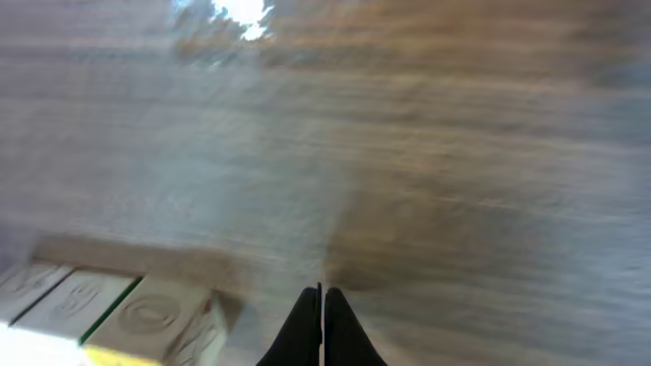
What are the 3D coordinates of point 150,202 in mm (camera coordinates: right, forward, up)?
(-54, 104, -7)

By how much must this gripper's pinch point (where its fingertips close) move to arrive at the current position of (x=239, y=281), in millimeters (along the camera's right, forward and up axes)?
(-28, 17, 1)

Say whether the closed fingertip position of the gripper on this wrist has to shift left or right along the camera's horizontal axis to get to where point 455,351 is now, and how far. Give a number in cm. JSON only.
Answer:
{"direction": "right", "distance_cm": 4.2}

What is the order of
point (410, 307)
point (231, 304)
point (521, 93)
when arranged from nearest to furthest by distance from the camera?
point (521, 93) → point (410, 307) → point (231, 304)

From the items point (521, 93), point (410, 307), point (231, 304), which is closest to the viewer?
point (521, 93)

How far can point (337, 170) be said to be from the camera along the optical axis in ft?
0.267

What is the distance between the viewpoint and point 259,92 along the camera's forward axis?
7.6 cm

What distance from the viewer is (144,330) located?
10.5 centimetres

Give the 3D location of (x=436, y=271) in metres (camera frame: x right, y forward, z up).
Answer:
(0.031, 0.089, -0.024)

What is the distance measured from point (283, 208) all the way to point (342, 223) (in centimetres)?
1.7

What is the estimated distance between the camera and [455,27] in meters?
0.061

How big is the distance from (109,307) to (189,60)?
0.300 feet

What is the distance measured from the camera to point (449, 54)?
63mm

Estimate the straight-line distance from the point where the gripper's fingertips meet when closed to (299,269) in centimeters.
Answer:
1.3

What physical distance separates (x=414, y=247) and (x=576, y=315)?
4.6 cm

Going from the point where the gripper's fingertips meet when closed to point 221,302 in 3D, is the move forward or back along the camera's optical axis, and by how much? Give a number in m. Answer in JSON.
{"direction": "forward", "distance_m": 0.026}

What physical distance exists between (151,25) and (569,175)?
0.098m

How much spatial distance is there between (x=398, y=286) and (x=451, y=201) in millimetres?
32

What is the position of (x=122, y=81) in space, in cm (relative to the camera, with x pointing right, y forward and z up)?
(-5.2, 8.4, 2.6)

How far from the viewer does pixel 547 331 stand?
0.090 metres

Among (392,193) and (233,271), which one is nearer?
(392,193)

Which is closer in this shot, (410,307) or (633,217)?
(633,217)

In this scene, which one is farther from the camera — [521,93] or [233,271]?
[233,271]

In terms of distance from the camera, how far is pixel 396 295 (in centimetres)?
9.7

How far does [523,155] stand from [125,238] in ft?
0.408

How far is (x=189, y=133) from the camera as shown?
8.7 centimetres

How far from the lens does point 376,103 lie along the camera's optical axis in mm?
71
